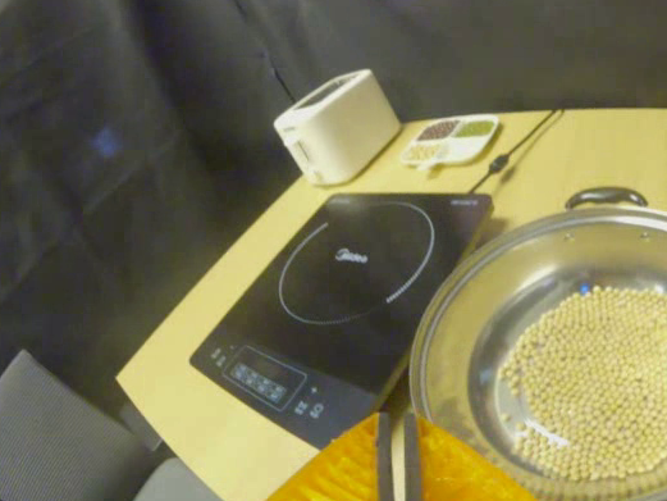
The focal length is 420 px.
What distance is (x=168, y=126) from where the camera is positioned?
781 millimetres

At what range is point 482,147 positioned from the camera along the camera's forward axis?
1.864 ft

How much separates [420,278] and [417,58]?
526 mm

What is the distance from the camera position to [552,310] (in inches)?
11.93

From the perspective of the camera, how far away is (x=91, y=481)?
607 mm

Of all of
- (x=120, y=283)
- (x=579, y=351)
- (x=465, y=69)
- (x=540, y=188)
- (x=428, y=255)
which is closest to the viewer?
(x=579, y=351)

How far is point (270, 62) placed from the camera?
31.73 inches

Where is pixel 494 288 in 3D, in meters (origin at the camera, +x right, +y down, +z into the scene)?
(0.129, 0.036, 0.310)

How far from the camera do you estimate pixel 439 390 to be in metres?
0.267

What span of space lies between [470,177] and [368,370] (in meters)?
0.371

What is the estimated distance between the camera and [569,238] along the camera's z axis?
299 millimetres

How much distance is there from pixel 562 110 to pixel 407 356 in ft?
1.831

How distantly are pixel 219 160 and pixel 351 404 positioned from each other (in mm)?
730

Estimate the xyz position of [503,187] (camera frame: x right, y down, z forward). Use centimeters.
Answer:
(22.2, -9.5, 49.8)

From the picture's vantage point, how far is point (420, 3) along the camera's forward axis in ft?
1.854

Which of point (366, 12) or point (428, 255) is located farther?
point (366, 12)

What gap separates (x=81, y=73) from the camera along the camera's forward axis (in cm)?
63.8

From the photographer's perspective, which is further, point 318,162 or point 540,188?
point 318,162

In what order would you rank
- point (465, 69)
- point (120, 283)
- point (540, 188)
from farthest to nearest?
point (120, 283)
point (465, 69)
point (540, 188)

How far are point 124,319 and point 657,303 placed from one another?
85.2cm

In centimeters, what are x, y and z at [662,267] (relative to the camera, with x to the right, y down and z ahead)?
(27.2, 1.6, 26.0)

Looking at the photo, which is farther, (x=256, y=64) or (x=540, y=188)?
(x=256, y=64)

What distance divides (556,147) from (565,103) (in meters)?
0.140
